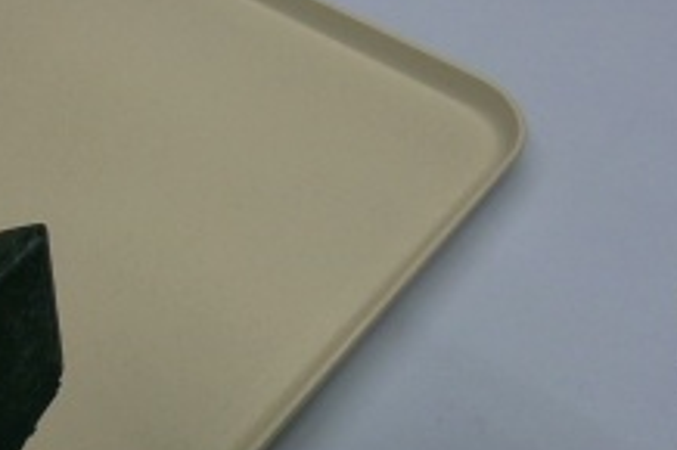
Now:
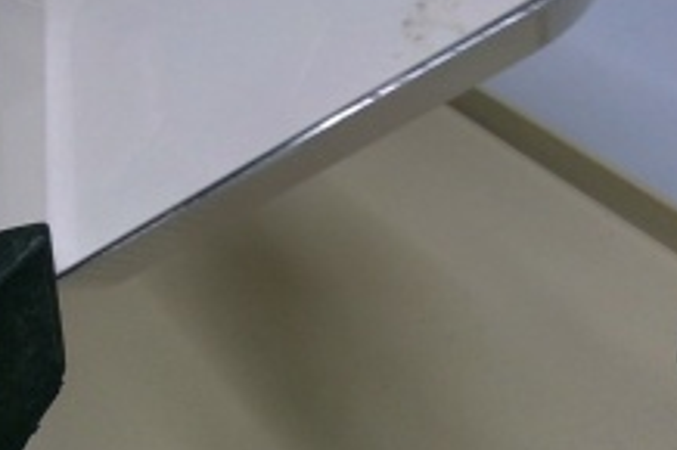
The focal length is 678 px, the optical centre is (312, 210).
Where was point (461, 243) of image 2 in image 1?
[126, 8]
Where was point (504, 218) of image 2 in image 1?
out of view
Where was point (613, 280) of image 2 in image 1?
[226, 23]
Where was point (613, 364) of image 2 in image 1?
[218, 61]
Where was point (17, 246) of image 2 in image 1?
on the gripper
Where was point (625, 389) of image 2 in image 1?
[224, 72]
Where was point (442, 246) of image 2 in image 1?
[112, 10]
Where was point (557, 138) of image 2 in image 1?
out of view
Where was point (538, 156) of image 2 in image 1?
out of view
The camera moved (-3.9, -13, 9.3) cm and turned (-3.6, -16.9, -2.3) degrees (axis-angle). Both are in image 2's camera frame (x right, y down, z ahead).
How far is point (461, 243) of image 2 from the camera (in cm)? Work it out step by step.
In image 1: (126, 8)
Lens distortion: small
Without the rotation = (126, 8) rotated by (3.6, 16.9, 2.3) degrees = (338, -35)
Shift in y = -35 - 243 = -278 px
Pixels from centre = -35 - 210 = -245 px
Depth = (focal length × move down - pixels from centre × move ahead) / shift = (678 × (-13) - (-245) × 9.3) / (-278) = (-8814 - (-2278.5)) / (-278) = -6535.5 / (-278) = 23.5 cm
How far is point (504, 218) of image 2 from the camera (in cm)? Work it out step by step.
In image 1: out of view, so can't triangulate
Depth ≈ 23.7 cm
